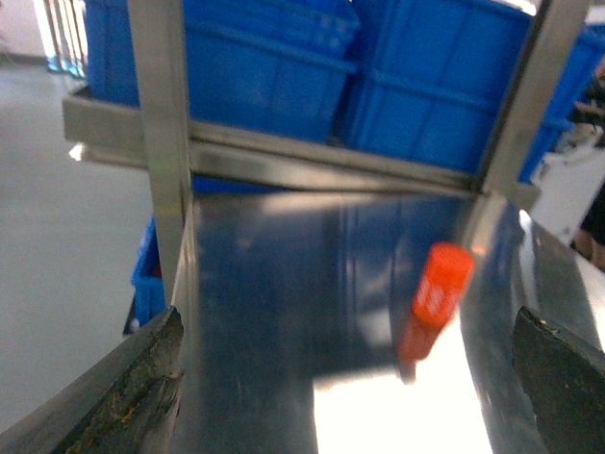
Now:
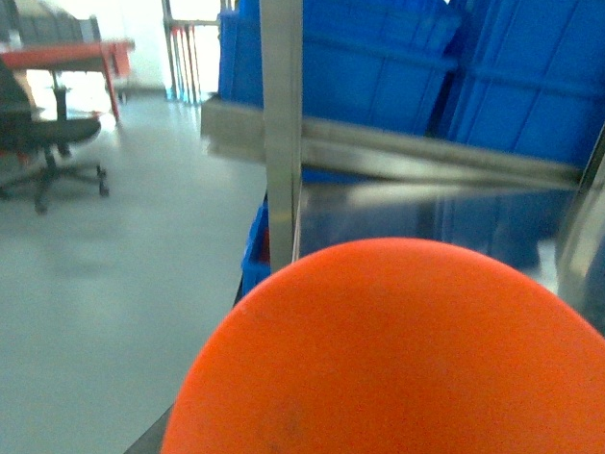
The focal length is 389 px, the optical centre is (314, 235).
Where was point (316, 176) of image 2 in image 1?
[210, 185]
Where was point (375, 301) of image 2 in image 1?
moved
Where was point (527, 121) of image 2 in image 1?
[425, 129]
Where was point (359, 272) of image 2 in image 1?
moved
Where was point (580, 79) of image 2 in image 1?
[471, 90]
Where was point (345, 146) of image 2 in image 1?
[240, 153]
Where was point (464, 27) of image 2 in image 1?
[363, 28]
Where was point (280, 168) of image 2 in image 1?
[165, 178]
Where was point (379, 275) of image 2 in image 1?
moved
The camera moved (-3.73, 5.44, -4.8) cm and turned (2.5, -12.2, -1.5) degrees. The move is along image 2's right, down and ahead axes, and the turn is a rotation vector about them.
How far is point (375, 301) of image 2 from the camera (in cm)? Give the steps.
Match in image 1: it moved, so can't triangulate
Depth by eye ≈ 7.1 cm
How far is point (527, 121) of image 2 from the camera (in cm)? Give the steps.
Match in image 1: (425, 129)
Lens distortion: small
Without the rotation = (425, 129) rotated by (-2.5, 12.2, 1.5) degrees = (523, 143)
Shift in y = 143 − 121 = 22 px
Pixels from centre = 143 − 235 = -92 px
Depth = (focal length × move down − pixels from centre × move ahead) ÷ shift = (389 × 5.44 − (-92) × (-4.8)) ÷ 22 = (2116.16 − 441.6) ÷ 22 = 1674.56 ÷ 22 = 76.1 cm
